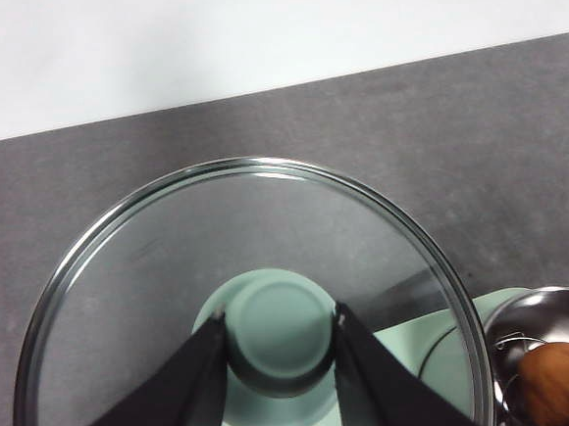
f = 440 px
Query: Give me the depth of the spot at pixel (433, 109). Give it in cm. Answer in JSON.
Result: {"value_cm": 56.2}
Query: At what distance from the camera does the potato at pixel (552, 398) appear, in cm? Answer in JSON.
Result: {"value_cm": 29.3}
Query: Can you tell how far the spot at pixel (383, 417) is from the camera, in cm? Answer in JSON.
Result: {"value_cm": 7.6}
Query: What's the length of the vector from the potato at pixel (552, 398) to the spot at pixel (78, 297), in cm? Answer in JSON.
Result: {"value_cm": 29.8}
Query: Depth to the spot at pixel (527, 44), please. Give it in cm. Answer in JSON.
Result: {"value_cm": 64.0}
Query: Now determine: the spot at pixel (19, 91) or the spot at pixel (78, 297), which is farther from the camera? Answer in JSON.
Result: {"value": "spot at pixel (19, 91)"}
